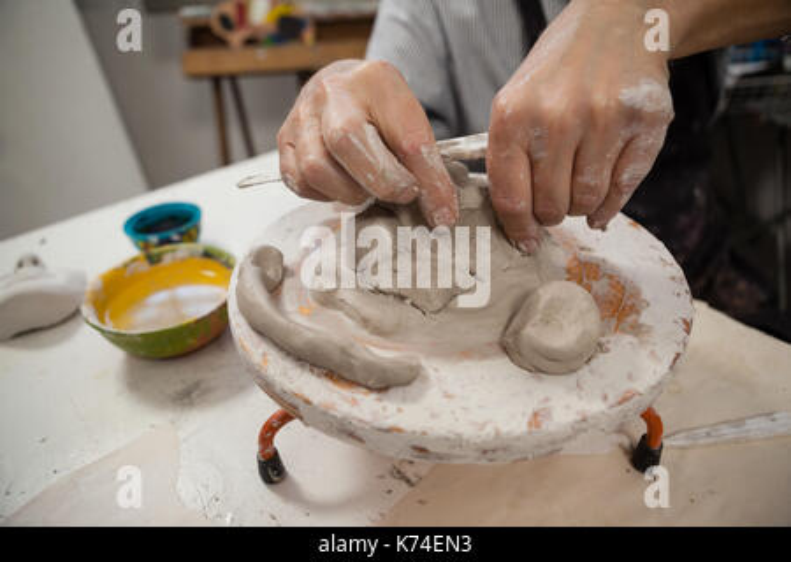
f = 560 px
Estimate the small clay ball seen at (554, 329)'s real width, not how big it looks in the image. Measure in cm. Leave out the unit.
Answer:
5.7
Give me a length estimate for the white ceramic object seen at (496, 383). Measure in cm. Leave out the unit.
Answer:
23.7
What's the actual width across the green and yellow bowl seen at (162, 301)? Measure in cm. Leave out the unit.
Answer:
13.2
